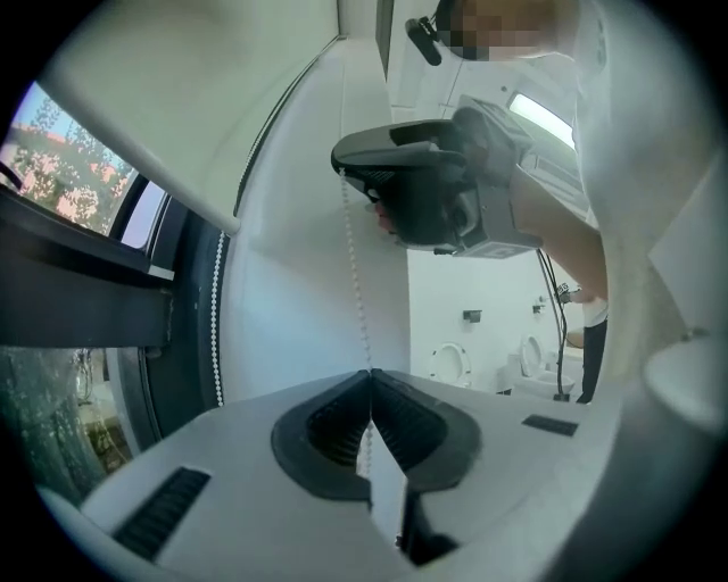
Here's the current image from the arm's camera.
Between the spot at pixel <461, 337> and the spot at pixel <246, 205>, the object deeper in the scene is the spot at pixel <461, 337>.
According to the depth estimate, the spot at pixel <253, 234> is 0.200m from the camera.
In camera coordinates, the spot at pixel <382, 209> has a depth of 0.154m.
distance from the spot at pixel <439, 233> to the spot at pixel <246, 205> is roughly 0.255m
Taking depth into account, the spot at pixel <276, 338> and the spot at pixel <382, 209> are 0.183m apart.
